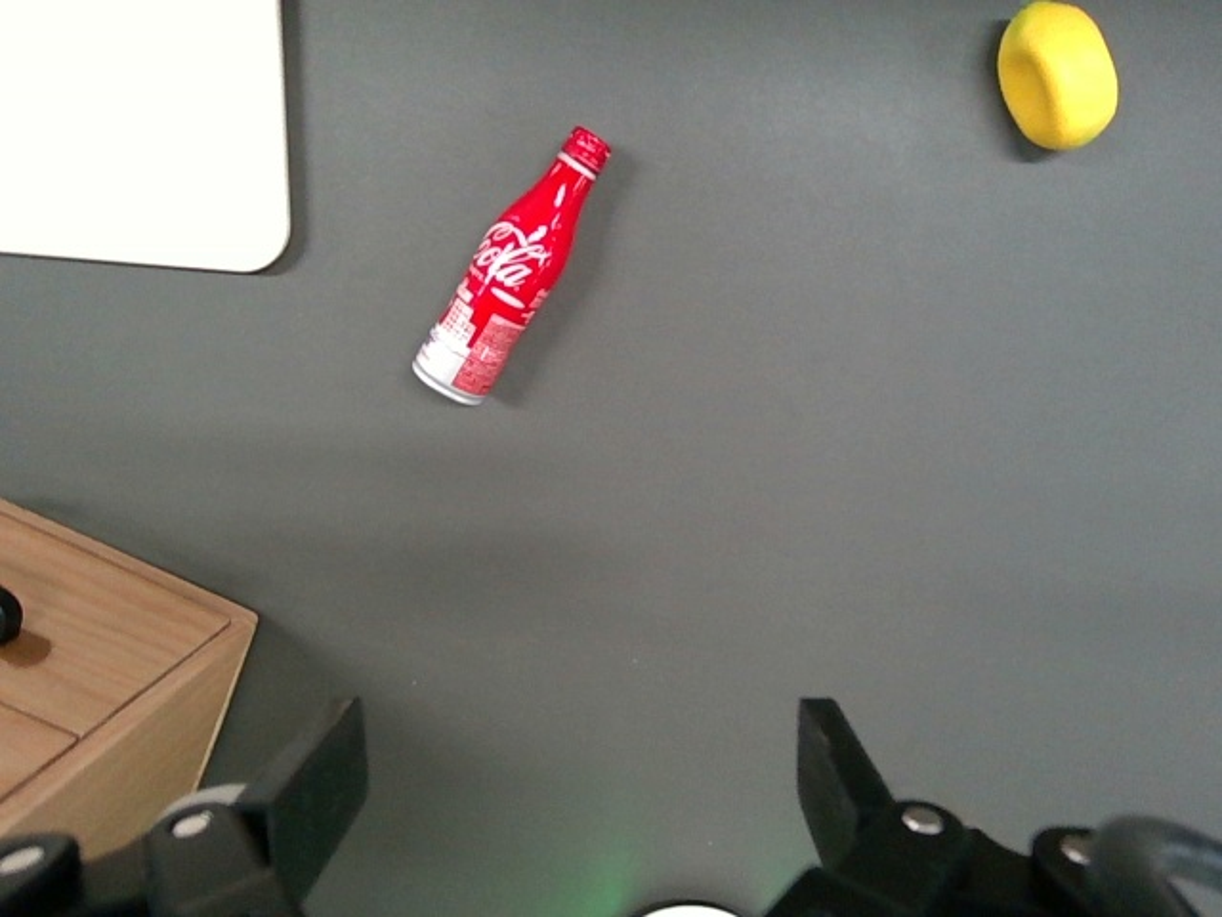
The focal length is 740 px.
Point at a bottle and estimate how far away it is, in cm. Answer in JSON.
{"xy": [520, 258], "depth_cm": 44.8}
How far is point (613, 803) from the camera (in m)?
0.60
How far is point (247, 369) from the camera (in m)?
0.52
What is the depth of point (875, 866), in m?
0.09
